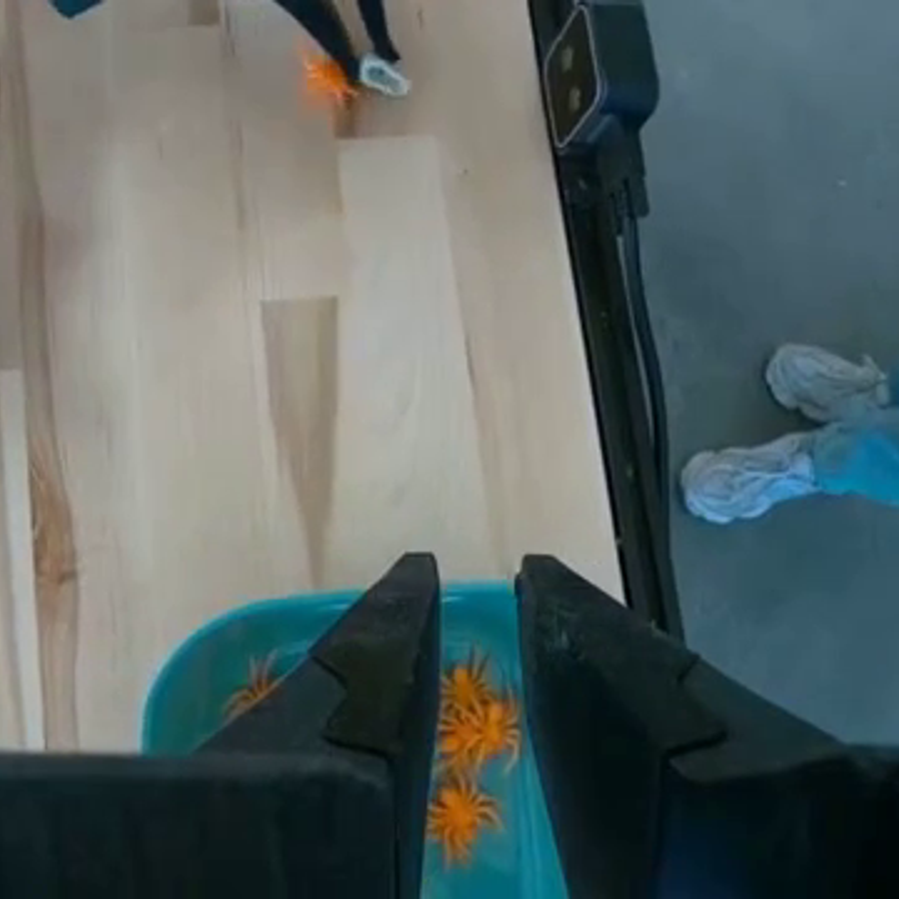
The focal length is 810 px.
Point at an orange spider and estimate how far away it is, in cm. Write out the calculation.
Position in the image: (465, 812)
Opposite edges: (437, 840), (481, 793)
Span in the image = √((481 - 437)² + (840 - 793)²) = 64 px
Real span ≈ 2.4 cm
Depth = focal length × real span / span in the image = 810 × 2.4 / 64 = 30.4 cm
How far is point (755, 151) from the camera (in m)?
1.318
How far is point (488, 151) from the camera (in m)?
0.355
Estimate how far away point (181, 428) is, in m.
0.318
